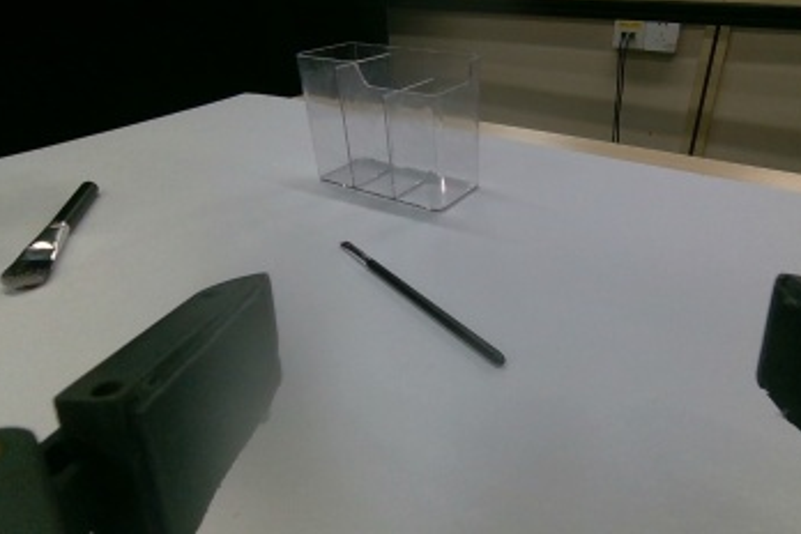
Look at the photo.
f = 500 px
Grasp planning: width of the organizer? (Unit: metres)
Around 0.130 metres, I'd say.
Can you measure the organizer located at (390, 95) to the thin brush located at (28, 272)? (Unit: metres)
Looks like 0.239 metres.
